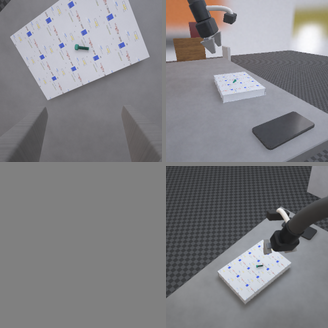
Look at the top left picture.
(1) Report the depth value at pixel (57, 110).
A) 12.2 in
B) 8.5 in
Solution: A
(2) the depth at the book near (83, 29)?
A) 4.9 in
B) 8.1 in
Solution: B
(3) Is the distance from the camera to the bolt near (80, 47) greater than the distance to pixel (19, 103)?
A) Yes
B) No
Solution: B
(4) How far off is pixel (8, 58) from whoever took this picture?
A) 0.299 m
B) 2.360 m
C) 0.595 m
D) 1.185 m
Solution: A
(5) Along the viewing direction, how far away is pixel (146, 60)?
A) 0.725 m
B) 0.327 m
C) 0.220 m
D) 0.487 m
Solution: C
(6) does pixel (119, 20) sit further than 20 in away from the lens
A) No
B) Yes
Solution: A
